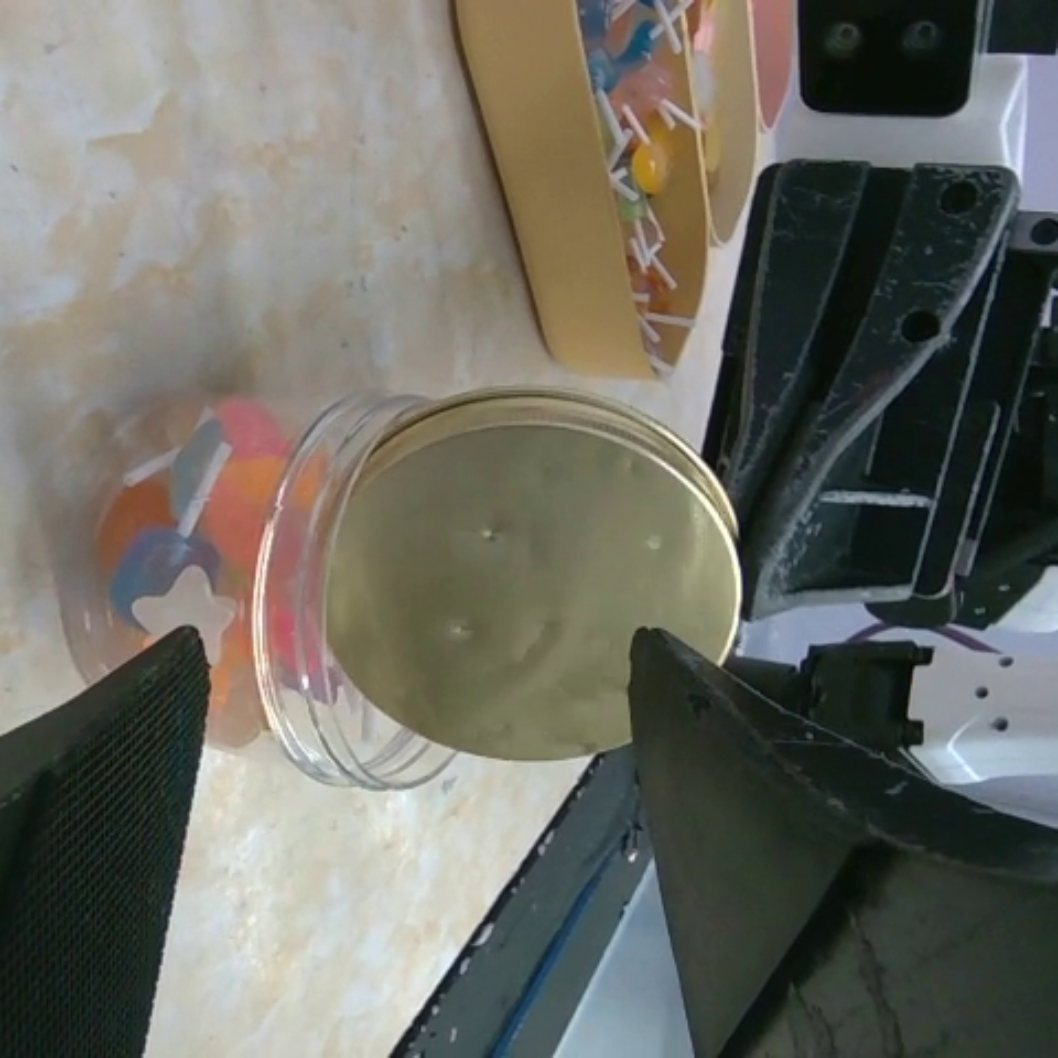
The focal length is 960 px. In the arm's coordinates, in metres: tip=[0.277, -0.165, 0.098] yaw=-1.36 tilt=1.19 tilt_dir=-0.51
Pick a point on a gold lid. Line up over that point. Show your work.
Gold lid: at (527, 580)
Going straight down, the gripper lands at: (56, 602)
Gap right in the picture ≈ 0.027 m
Gap up in the picture ≈ 0.008 m
Picture right, in the arm's axes = (cos(yaw), sin(yaw)) = (cos(-1.36), sin(-1.36)) = (0.209, -0.978)
Picture up, in the arm's axes = (-sin(yaw), cos(yaw)) = (0.978, 0.209)
Move = gap right * picture right + gap up * picture up = 0.027 * (0.209, -0.978) + 0.008 * (0.978, 0.209) = (0.013, -0.025) m
New position = tip + move = (0.277, -0.165) + (0.013, -0.025) = (0.290, -0.190) m
Length of the move = sqrt(0.013^2 + (-0.025)^2) = 0.028 m
Already lined up (within 0.02 m)? 0.028 >= 0.02, so no
